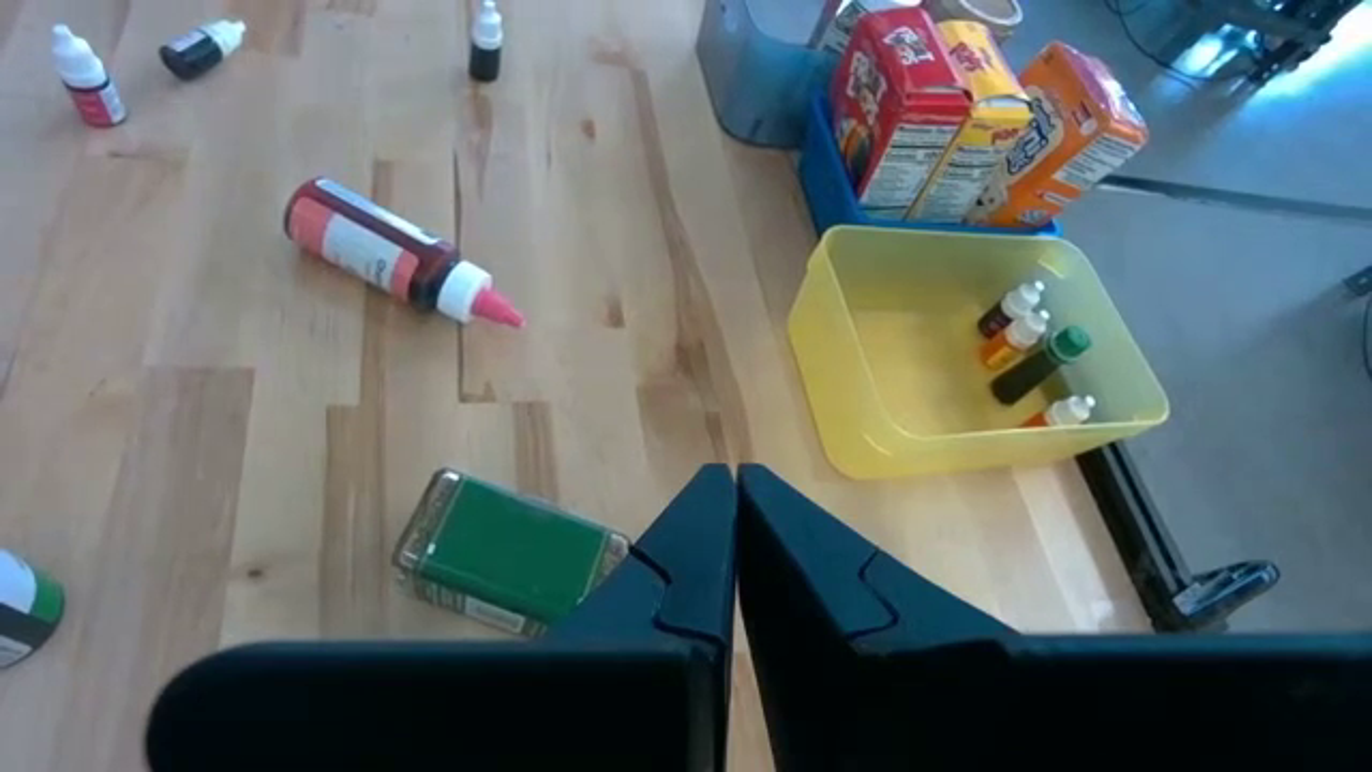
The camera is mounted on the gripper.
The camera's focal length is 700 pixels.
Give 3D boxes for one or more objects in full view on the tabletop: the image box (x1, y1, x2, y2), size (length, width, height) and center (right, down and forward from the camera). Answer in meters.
- red bottle with pink tip: [285, 178, 525, 328], [0.118, 0.029, 0.035], [-0.134, -0.054, 0.334] m
- yellow plastic bin: [789, 227, 1168, 478], [0.190, 0.132, 0.065], [0.155, -0.016, 0.393] m

